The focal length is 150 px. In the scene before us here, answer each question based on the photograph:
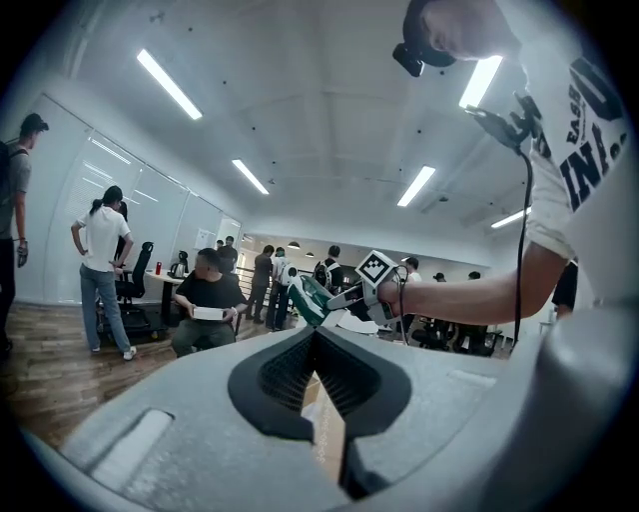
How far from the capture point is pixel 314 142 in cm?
259.7

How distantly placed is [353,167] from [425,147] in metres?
1.53

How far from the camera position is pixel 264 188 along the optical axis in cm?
305.1

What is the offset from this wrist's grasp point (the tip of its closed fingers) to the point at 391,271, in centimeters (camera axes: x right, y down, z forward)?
(15.5, -1.5, 19.5)

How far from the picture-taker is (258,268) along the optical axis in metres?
2.74

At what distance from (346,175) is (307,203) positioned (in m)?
1.39

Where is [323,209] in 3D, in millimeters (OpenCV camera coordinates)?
(209, -1240, 4119)

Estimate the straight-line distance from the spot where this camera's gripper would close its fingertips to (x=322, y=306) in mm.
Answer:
277

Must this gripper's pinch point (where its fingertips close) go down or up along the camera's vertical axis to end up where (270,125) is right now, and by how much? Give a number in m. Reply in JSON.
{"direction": "up", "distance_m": 2.458}

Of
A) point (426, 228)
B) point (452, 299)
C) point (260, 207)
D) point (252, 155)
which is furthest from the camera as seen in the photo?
point (260, 207)

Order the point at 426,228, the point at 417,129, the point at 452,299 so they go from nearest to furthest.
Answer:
the point at 452,299 → the point at 417,129 → the point at 426,228

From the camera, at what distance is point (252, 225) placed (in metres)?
4.41

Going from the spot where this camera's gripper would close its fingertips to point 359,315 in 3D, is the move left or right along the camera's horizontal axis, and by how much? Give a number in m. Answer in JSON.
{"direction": "right", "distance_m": 0.099}

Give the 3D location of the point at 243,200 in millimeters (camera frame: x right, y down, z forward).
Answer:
(-2165, -1575, 4075)

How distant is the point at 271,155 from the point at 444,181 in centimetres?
394.9

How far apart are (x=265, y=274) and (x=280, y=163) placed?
2650 millimetres

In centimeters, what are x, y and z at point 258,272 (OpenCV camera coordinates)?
(-109.9, 35.3, 272.8)

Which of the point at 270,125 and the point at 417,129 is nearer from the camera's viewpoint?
the point at 417,129

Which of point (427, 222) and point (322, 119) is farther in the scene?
point (427, 222)

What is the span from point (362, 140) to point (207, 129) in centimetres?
308.0

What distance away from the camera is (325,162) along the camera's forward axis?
121.62 inches

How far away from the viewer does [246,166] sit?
2341 mm

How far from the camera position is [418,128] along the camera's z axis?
5.689 ft

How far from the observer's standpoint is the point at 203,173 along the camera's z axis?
2.60 m

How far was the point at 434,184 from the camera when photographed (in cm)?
271.5

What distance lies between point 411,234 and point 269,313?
3.94m

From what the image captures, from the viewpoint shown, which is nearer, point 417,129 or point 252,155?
point 417,129
